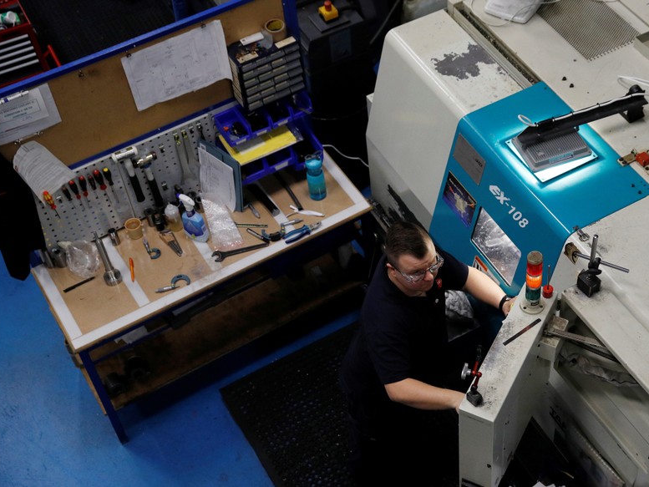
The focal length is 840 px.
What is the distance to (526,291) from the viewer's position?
89.6 inches

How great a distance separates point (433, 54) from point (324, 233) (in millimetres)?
903

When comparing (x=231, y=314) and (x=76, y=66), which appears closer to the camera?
(x=76, y=66)

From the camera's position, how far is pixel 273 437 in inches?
142

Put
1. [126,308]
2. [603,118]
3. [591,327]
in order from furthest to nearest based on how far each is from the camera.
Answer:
1. [126,308]
2. [603,118]
3. [591,327]

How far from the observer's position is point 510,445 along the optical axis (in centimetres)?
246

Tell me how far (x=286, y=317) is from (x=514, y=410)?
5.92ft

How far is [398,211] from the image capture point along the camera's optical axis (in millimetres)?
3558

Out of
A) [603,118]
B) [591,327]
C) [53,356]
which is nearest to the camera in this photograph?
[591,327]

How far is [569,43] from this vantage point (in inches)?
120

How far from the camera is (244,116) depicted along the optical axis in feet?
11.4

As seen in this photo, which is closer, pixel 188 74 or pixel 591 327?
pixel 591 327

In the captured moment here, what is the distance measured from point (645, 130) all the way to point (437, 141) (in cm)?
72

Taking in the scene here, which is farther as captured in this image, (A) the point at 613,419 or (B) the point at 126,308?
(B) the point at 126,308

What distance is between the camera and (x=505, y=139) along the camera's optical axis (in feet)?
9.33

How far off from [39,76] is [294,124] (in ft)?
3.59

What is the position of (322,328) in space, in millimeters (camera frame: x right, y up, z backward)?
(-8, -408, -4000)

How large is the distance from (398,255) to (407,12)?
2237mm

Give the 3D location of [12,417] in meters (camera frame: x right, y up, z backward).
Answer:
(-1.42, -0.79, -3.80)

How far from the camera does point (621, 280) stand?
7.94 feet

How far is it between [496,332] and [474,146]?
0.77 meters

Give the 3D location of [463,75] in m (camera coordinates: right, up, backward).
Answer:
(0.50, 0.61, -3.04)

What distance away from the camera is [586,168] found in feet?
8.95
